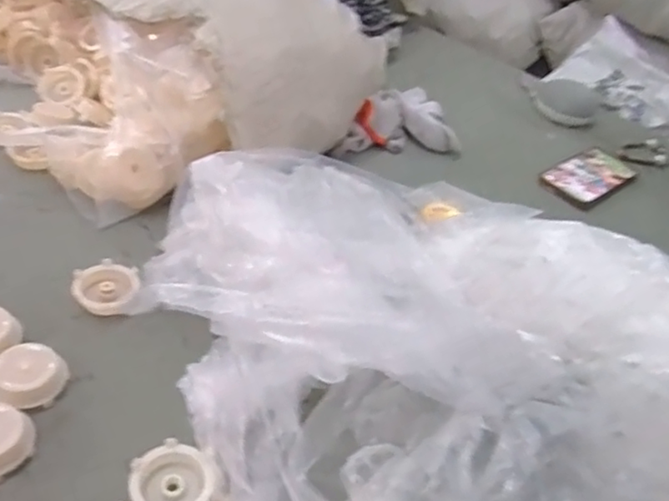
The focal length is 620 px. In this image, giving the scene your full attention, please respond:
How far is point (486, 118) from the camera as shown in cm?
103.2

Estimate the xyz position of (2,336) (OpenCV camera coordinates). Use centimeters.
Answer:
(-25.4, 6.6, 47.7)

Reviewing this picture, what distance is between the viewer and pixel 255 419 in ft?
1.499

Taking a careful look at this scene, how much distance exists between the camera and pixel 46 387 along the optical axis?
461 mm

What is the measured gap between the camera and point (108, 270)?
1.833 ft

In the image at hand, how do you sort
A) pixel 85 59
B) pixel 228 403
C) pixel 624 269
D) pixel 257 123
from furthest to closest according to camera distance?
1. pixel 85 59
2. pixel 257 123
3. pixel 624 269
4. pixel 228 403

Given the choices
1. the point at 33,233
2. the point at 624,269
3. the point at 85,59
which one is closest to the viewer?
the point at 624,269

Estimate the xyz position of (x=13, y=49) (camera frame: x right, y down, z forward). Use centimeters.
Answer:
(-41.2, -25.8, 79.9)

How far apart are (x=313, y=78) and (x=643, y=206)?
480 millimetres

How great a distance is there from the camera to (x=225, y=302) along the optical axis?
409 millimetres

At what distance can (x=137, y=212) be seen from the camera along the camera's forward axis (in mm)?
644

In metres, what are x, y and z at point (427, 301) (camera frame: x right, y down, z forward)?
(0.064, 0.035, 0.428)

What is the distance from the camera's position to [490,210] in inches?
22.99

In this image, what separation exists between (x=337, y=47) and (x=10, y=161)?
38.7 cm

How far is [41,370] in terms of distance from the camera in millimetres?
455

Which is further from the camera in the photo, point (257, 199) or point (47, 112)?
point (47, 112)

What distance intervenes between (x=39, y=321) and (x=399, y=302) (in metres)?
0.311

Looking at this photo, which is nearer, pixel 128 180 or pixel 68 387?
pixel 68 387

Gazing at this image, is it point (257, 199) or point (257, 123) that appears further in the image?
point (257, 123)

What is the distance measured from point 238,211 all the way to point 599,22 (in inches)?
103.75

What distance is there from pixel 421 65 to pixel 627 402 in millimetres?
741

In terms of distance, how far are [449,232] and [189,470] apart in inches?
11.70

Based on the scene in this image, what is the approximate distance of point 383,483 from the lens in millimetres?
380
